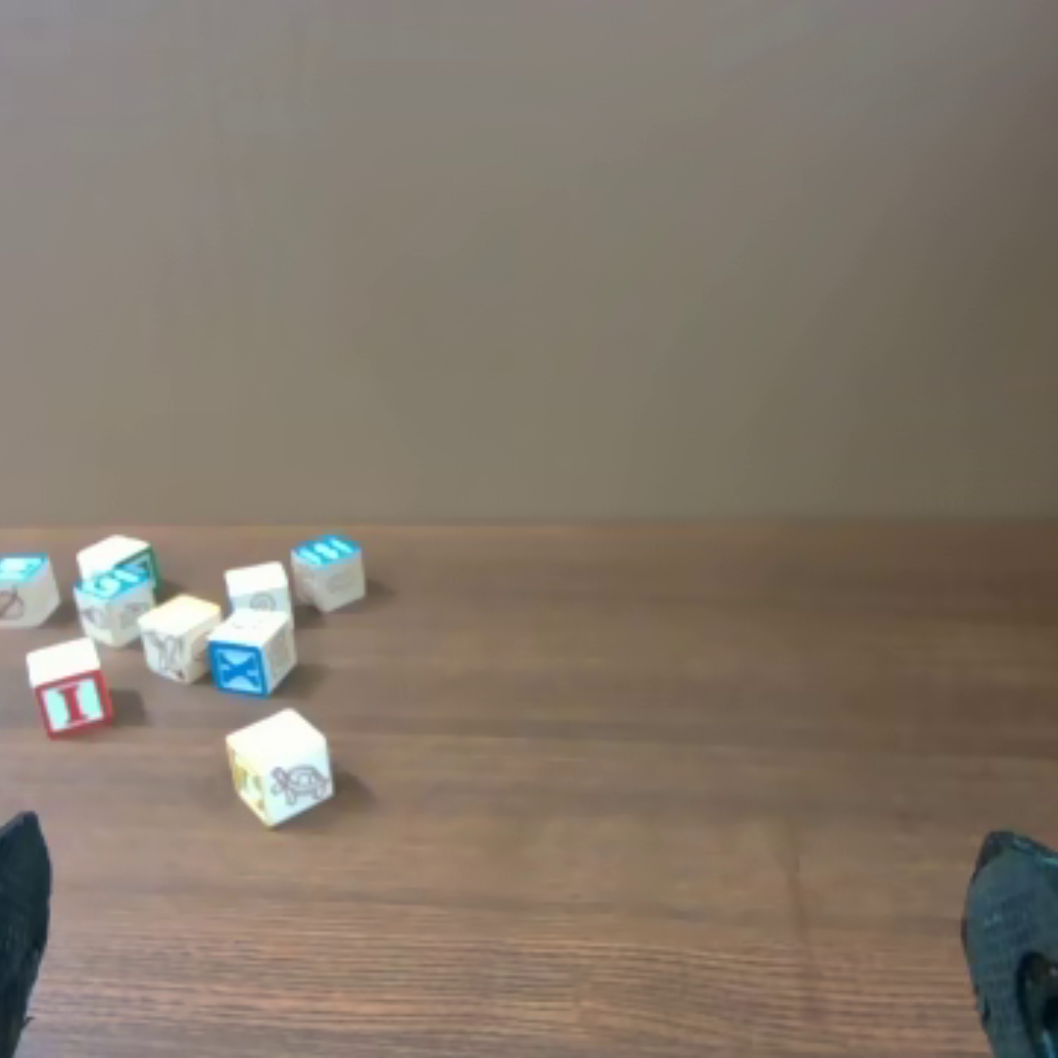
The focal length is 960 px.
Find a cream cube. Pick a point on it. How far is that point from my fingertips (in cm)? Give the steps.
Where the fingertips would meet: at (505, 876), depth ≈ 9.5 cm
Cream cube: at (180, 621), depth ≈ 47.2 cm
Forward = object depth - fingertip depth = 47.2 - 9.5 = 37.7 cm
Right of the fingertips ≈ -16.2 cm
Down from the fingertips ≈ 1.2 cm
Straight-line distance = √(forward² + right² + down²) = √(37.7² + (-16.2)² + 1.2²) = 41.1 cm
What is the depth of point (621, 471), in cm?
63.0
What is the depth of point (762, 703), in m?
0.439
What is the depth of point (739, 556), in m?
0.583
